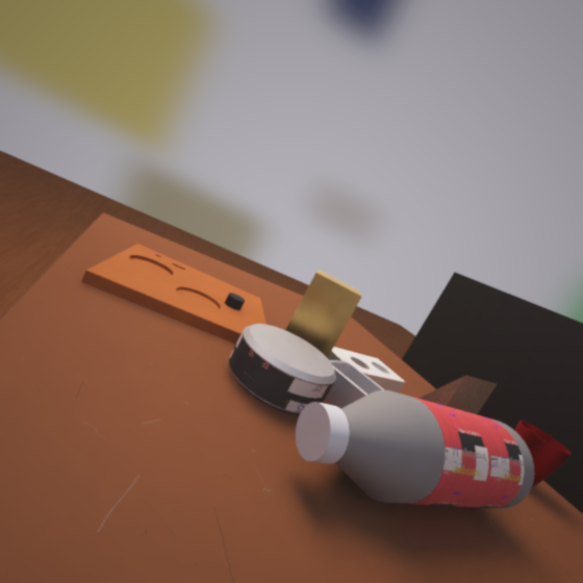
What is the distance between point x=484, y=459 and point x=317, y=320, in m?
0.181 m
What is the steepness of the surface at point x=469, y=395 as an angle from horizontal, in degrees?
90°
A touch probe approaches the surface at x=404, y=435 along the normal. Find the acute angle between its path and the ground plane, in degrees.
41°
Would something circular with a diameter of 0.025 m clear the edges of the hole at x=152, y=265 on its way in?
Yes
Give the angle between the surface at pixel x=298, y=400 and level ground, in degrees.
90°
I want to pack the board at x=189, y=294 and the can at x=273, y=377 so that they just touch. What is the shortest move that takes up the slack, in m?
0.008 m
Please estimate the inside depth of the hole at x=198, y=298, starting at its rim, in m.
0.004 m
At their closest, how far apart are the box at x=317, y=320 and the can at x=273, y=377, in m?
0.027 m
